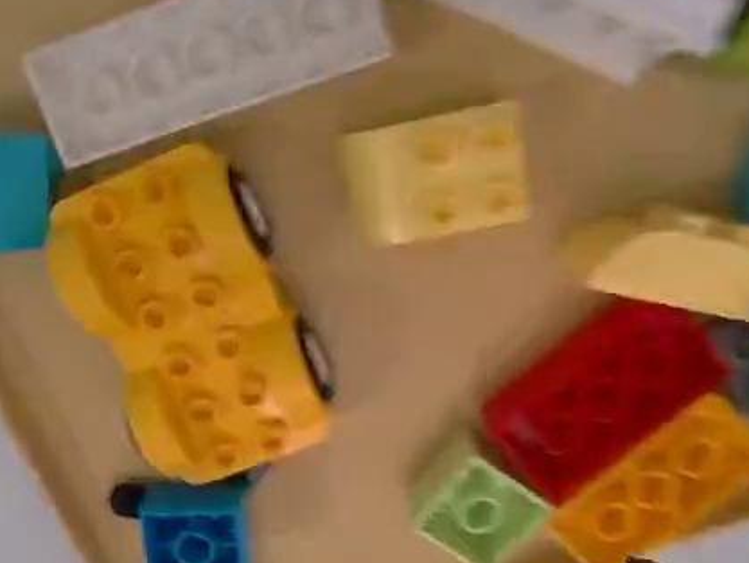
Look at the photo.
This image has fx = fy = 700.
Q: please estimate depth for the orange-yellow block at [661, 484]
A: Roughly 21.3 centimetres
Q: Longest side of the orange-yellow block at [661, 484] — how long?
A: Roughly 6.5 centimetres
Q: depth from camera for the sloped pale yellow block at [683, 268]
A: Roughly 18.2 centimetres
